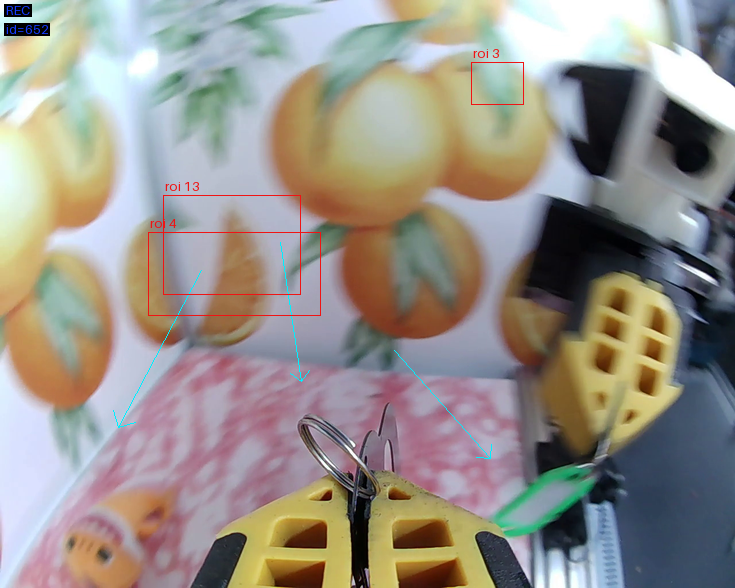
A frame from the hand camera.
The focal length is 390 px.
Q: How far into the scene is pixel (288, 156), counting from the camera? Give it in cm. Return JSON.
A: {"value_cm": 63.1}
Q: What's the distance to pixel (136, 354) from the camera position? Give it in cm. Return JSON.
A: {"value_cm": 68.4}
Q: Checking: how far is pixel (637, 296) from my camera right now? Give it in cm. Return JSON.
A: {"value_cm": 11.0}
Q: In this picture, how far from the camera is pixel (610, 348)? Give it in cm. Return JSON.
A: {"value_cm": 10.7}
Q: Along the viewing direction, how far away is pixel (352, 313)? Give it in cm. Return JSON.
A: {"value_cm": 74.9}
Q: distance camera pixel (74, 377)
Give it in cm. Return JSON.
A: {"value_cm": 51.4}
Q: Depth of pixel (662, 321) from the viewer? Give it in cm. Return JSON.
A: {"value_cm": 10.7}
